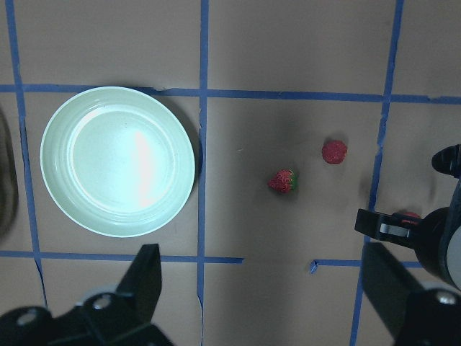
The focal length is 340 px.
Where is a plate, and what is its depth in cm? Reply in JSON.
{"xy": [117, 162], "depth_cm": 44.6}
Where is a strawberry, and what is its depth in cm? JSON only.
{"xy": [284, 183], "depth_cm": 43.0}
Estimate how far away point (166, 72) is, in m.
0.42
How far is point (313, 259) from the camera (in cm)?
48.9
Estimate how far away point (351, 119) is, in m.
0.44
